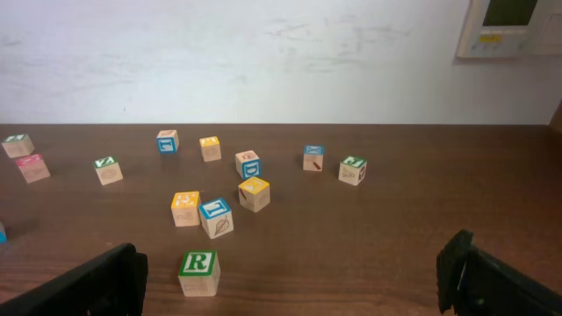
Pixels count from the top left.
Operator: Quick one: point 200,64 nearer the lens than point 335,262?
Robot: no
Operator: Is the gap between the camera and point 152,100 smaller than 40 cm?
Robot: no
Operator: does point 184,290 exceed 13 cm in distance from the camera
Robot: yes
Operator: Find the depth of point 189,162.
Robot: about 48.7 cm
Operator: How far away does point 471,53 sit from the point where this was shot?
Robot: about 54.6 cm
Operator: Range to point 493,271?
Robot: about 7.0 cm
